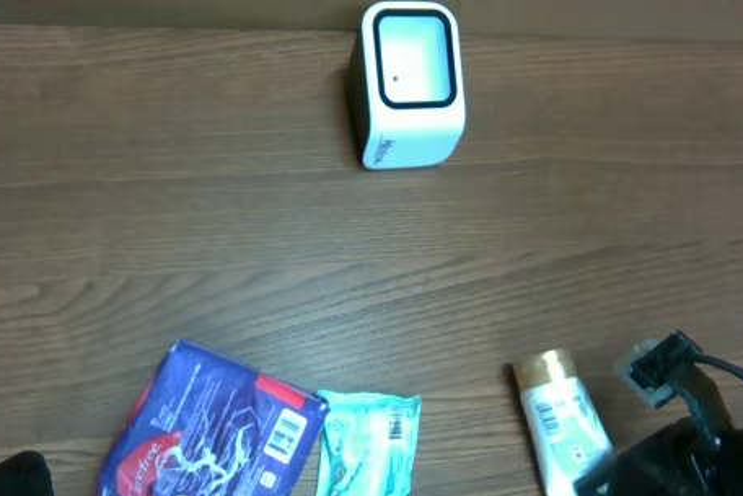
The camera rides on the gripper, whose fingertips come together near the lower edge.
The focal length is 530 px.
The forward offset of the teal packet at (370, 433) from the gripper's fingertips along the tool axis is 24.4 centimeters.
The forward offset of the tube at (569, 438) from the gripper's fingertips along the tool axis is 25.2 centimeters.
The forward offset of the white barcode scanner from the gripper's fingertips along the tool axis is 42.1 centimeters.
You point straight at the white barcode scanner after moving 7.3 centimeters right and 5.5 centimeters up.
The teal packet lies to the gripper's right.
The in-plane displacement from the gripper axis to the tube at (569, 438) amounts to 19.5 centimeters right and 21.0 centimeters down.
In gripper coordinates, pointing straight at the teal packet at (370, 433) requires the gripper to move down.
